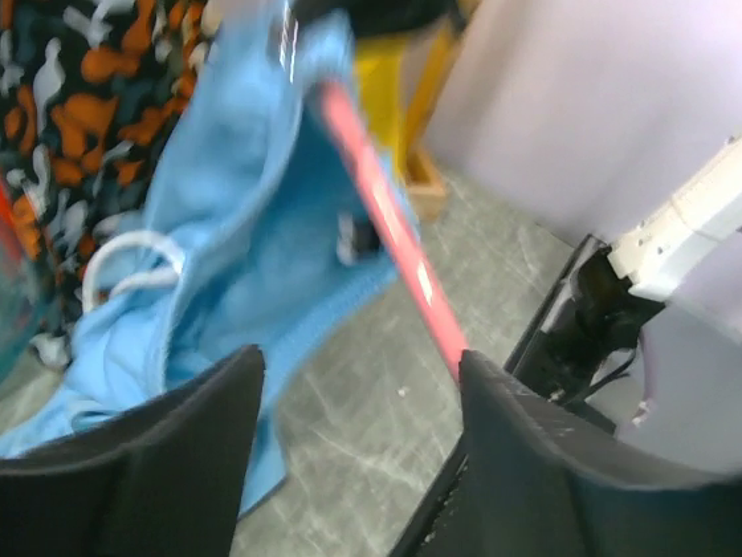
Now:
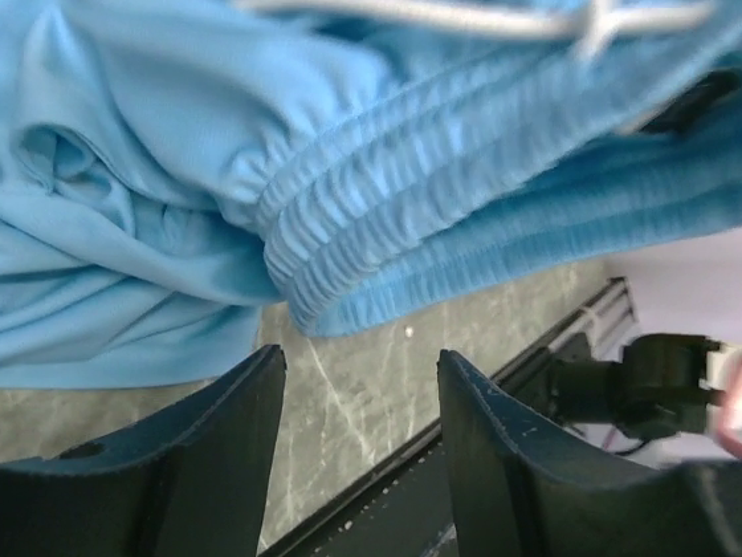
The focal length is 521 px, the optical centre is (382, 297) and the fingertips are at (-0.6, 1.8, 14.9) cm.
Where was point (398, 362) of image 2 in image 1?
[405, 415]
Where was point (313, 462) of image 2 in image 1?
[375, 510]
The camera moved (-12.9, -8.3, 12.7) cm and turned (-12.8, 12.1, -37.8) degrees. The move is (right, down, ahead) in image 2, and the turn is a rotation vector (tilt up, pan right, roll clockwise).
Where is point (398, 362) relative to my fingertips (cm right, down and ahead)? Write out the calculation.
In image 1: (405, 415)
Lens distortion: small
Corrected for the turn = (405, 415) rotated by (12.8, -12.1, 37.8) degrees = (262, 260)
Disparity in x = 262 - 398 = -136 px
Pixels from centre = 262 - 382 = -120 px
Depth = (focal length * move right - pixels from centre * move ahead) / disparity = (521 * (-12.9) - (-120) * 12.7) / (-136) = (-6720.9 - (-1524)) / (-136) = -5196.9 / (-136) = 38.2 cm
Right of the camera = (x - centre x) * depth / focal length = (398 - 382) * 38.2 / 521 = 1.2 cm
Down from the camera = (y - centre y) * depth / focal length = (362 - 297) * 38.2 / 521 = 4.8 cm
Offset = (right, down, depth) - fingertips = (1.2, 4.8, 38.2) - (-0.6, 1.8, 14.9) = (1.8, 3.0, 23.3) cm
Is that point where the fingertips would close? no
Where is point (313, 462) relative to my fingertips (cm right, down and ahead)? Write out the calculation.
In image 1: (375, 510)
Lens distortion: small
Corrected for the turn = (375, 510) rotated by (12.8, -12.1, 37.8) degrees = (181, 315)
Disparity in y = 315 - 462 = -147 px
Pixels from centre = 315 - 297 = 18 px
Depth = (focal length * move down - pixels from centre * move ahead) / disparity = (521 * (-8.3) - 18 * 12.7) / (-147) = (-4324.3 - 228.6) / (-147) = -4552.9 / (-147) = 31.0 cm
Right of the camera = (x - centre x) * depth / focal length = (313 - 382) * 31.0 / 521 = -4.1 cm
Down from the camera = (y - centre y) * depth / focal length = (462 - 297) * 31.0 / 521 = 9.8 cm
Offset = (right, down, depth) - fingertips = (-4.1, 9.8, 31.0) - (-0.6, 1.8, 14.9) = (-3.5, 8.0, 16.1) cm
Is that point where the fingertips would close? no
